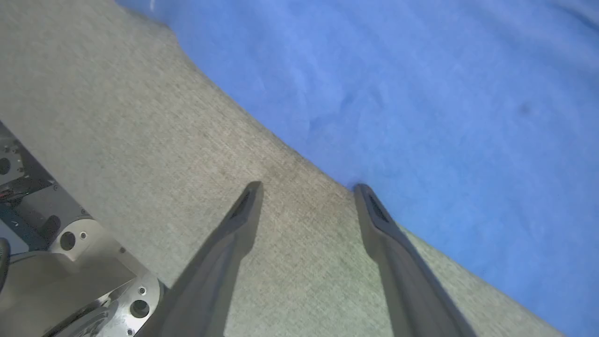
The image puts the spot at (471, 37) at a depth of 10.2 centimetres.
The spot at (136, 30) sits 11.5 centimetres from the camera.
The distance from the spot at (420, 277) to the spot at (171, 92) is 13.1 centimetres.
The spot at (420, 277) is at a depth of 6.2 centimetres.
